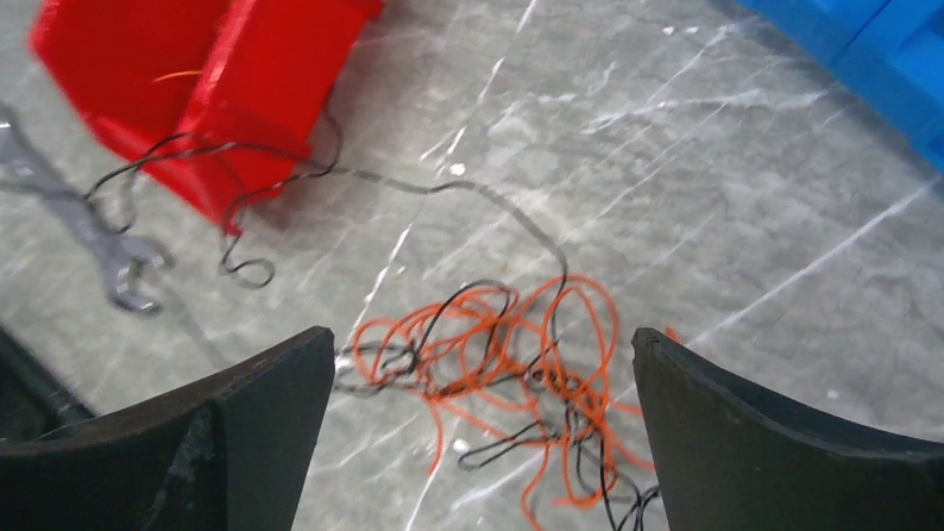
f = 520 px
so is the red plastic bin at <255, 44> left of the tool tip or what Yes
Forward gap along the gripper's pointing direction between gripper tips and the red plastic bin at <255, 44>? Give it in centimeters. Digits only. 14.4
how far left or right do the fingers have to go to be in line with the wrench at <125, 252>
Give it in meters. 0.237 to the left
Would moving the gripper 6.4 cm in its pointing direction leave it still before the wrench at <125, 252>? Yes
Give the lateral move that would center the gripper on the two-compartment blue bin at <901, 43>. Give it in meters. 0.136 to the right
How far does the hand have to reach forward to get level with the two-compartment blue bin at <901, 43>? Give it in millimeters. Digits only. 83
